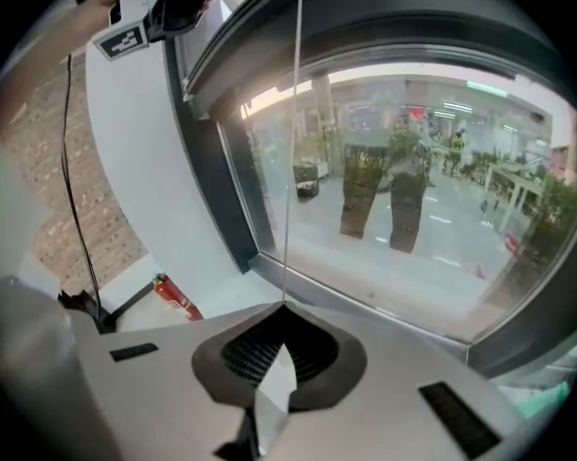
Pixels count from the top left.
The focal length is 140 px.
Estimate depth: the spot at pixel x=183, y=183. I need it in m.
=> 0.384
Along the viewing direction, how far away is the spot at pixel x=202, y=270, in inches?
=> 19.9
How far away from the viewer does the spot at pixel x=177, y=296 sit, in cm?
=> 59.8
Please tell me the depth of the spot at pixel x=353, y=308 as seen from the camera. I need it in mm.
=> 411
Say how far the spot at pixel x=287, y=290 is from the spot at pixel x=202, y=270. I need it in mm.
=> 345
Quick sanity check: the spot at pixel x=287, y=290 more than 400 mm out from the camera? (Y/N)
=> Y
